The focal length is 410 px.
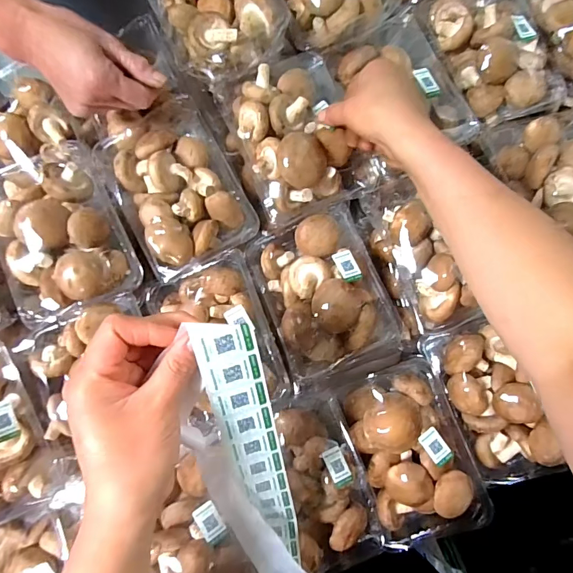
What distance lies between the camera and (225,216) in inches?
17.56

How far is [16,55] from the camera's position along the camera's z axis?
0.413 metres

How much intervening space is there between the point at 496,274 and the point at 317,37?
0.344 meters

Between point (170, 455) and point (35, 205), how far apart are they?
29.3 centimetres

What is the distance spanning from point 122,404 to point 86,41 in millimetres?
334

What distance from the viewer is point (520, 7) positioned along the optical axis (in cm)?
47.7

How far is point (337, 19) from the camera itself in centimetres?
46.0

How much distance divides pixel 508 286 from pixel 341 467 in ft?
0.762

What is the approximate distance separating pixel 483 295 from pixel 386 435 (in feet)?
0.567

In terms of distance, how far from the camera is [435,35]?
47.3 cm

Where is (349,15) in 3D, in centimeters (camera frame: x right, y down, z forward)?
(7.0, -29.1, 45.7)

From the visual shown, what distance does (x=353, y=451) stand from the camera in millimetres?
412

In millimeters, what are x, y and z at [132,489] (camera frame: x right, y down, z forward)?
(-88, 117, 238)

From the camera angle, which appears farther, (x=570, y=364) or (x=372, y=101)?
(x=372, y=101)

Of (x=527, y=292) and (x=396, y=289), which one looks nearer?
(x=527, y=292)

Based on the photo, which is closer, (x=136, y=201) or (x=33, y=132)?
(x=136, y=201)

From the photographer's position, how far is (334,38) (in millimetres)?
473

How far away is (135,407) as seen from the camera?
0.247 metres

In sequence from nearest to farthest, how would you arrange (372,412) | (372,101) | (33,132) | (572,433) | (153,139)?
(572,433) < (372,101) < (372,412) < (153,139) < (33,132)

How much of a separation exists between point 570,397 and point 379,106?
268 millimetres

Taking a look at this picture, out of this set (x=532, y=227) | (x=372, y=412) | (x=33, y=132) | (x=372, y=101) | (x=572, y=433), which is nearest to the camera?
(x=572, y=433)

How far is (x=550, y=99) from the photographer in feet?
1.527

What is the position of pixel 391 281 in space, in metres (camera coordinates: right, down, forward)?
(0.126, -0.005, 0.484)
